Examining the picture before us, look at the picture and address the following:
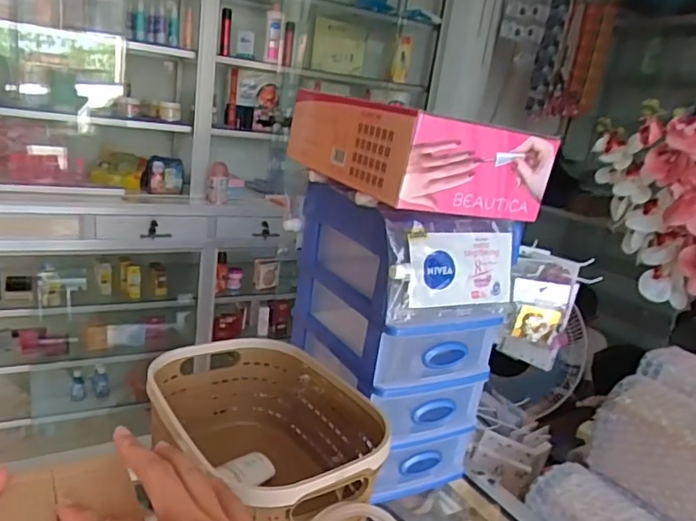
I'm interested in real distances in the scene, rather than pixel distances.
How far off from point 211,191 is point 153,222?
0.22 meters

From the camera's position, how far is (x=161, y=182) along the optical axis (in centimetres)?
182.2

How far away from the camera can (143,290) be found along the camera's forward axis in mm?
1741

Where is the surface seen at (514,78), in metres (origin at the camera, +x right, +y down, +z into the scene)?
(0.730, -0.802, 2.538)

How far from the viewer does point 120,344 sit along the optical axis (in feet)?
5.85

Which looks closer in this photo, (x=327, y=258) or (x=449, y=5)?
(x=327, y=258)

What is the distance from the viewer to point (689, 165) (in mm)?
944

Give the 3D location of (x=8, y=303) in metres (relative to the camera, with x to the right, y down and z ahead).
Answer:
(-0.984, 0.124, 1.552)

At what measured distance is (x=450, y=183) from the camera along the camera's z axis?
41.5cm

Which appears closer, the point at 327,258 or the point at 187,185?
the point at 327,258

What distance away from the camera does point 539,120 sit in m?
2.62

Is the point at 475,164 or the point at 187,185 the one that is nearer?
the point at 475,164

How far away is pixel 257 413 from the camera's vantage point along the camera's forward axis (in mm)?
575

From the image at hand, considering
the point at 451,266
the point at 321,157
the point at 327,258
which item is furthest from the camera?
the point at 327,258

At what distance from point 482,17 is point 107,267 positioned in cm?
169.3

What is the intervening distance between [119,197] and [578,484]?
1.49 m

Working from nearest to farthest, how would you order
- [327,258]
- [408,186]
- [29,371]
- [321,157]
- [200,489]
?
[200,489], [408,186], [321,157], [327,258], [29,371]

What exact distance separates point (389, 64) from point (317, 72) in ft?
0.93

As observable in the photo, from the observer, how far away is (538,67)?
2457 millimetres

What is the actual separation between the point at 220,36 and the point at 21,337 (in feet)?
3.63

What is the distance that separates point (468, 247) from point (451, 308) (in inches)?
2.02

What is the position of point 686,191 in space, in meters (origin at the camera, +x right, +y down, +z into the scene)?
(0.568, -0.115, 0.979)

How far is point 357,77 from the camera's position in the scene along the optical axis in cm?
220.6
